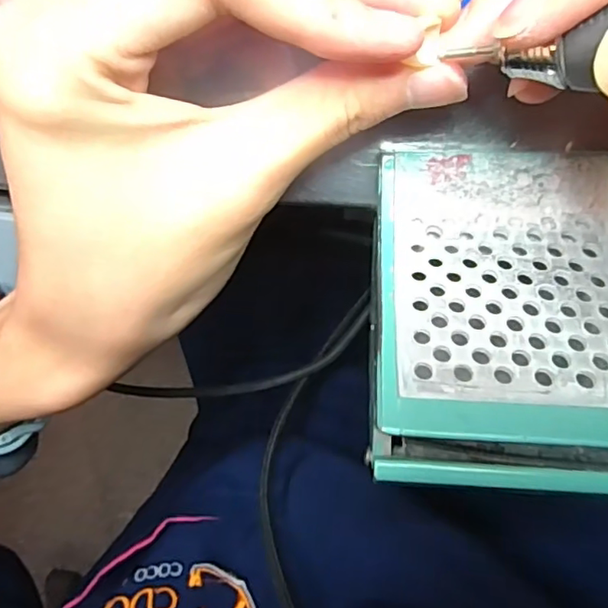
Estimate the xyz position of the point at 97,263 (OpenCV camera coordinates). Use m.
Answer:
(-0.049, -0.011, 0.134)

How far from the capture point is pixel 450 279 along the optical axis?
0.161 m

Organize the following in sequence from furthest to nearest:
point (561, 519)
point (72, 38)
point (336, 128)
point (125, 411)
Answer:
point (125, 411), point (561, 519), point (336, 128), point (72, 38)

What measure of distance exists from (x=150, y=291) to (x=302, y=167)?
0.159 ft

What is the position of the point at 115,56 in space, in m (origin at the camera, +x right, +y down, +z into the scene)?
(-0.037, -0.049, 0.103)

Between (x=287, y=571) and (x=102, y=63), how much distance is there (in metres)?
0.205

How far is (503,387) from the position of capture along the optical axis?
0.143 metres

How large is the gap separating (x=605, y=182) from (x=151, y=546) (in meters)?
0.233

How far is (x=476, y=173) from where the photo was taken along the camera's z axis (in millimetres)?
168

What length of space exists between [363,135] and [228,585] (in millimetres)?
187

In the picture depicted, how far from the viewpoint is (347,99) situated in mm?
127

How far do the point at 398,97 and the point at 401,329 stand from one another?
0.201ft

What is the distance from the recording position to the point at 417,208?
173 mm

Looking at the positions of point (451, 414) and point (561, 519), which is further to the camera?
point (561, 519)

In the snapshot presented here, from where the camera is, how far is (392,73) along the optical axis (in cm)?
12.4

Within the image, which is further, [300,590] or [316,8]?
[300,590]

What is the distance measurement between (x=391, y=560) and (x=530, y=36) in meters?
0.203

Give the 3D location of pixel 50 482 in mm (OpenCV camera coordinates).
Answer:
(-561, 379, 1312)

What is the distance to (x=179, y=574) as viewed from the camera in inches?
9.73

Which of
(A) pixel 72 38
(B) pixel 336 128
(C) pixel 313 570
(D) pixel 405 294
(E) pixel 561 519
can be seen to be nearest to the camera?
(A) pixel 72 38

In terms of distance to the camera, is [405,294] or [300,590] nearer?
[405,294]

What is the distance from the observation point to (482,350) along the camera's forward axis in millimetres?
149

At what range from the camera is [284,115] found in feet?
0.425
